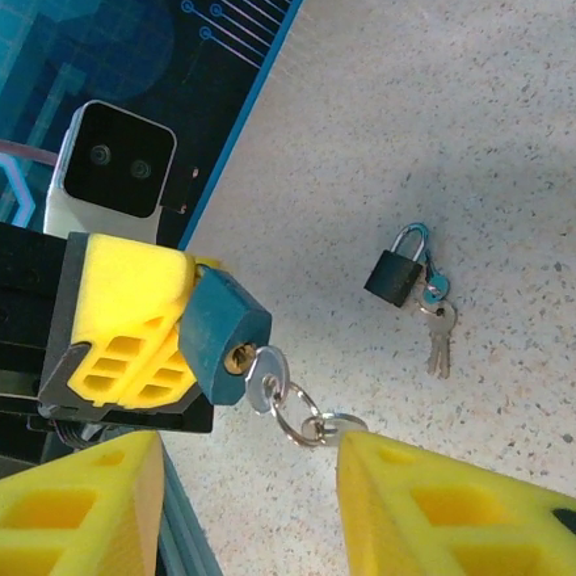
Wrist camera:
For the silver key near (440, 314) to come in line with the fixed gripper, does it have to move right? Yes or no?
No
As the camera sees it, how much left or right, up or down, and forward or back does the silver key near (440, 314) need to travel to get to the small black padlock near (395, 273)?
Left: 16 mm, up: 21 mm, forward: 28 mm
